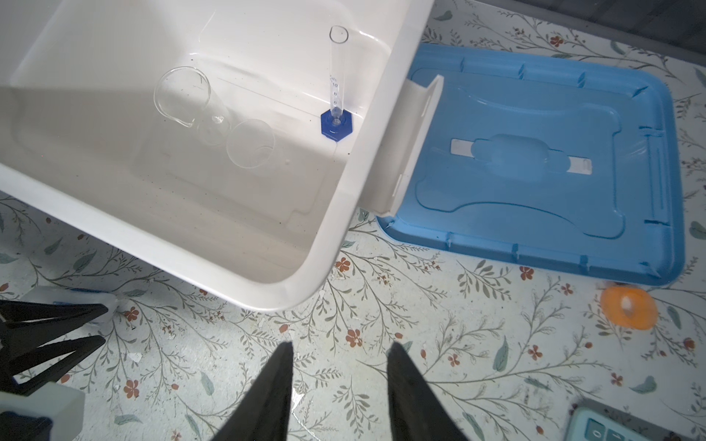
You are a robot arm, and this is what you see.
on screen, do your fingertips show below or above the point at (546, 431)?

The fingertips appear above the point at (546, 431) in the camera image.

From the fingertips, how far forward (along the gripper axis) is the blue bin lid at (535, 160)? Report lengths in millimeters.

About 231 millimeters along the axis.

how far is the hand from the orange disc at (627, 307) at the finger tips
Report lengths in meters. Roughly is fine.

Distance is 0.35 meters.

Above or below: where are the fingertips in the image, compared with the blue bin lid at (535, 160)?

In the image, the fingertips are below the blue bin lid at (535, 160).

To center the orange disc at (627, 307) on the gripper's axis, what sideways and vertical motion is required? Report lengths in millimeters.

You'd move 303 millimeters right and 110 millimeters down.

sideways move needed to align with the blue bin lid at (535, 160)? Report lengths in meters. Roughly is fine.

Approximately 0.24 meters right.

